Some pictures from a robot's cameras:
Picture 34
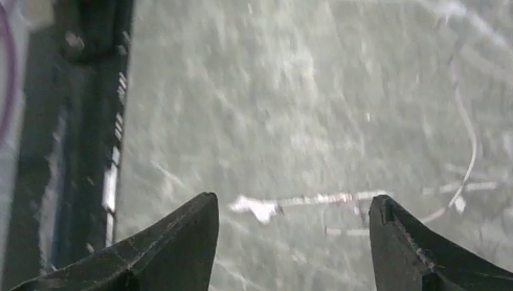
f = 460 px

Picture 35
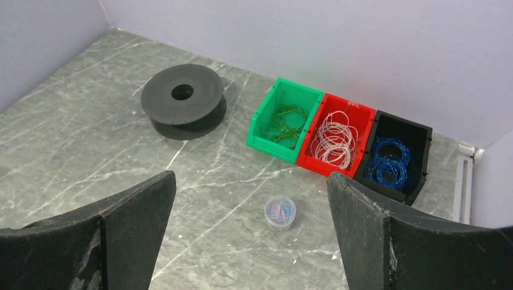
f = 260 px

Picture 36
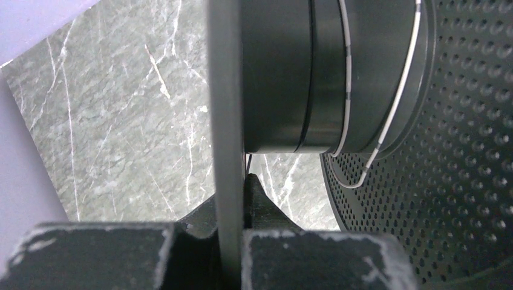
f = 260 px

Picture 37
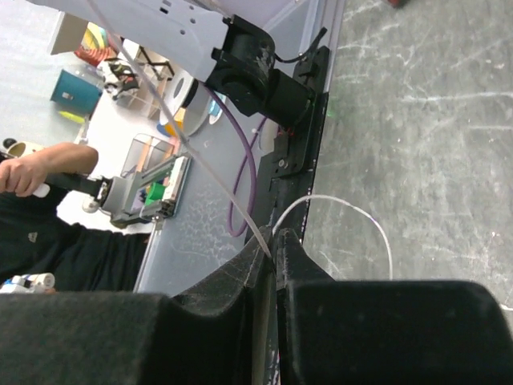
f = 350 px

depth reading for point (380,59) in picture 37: 39.6 cm
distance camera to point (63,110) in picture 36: 48.0 cm
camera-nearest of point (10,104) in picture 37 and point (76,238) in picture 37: Point (76,238) in picture 37
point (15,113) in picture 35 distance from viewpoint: 69.6 cm
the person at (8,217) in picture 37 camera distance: 112.4 cm
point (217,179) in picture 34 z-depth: 33.0 cm
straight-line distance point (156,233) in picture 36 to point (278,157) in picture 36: 38.7 cm
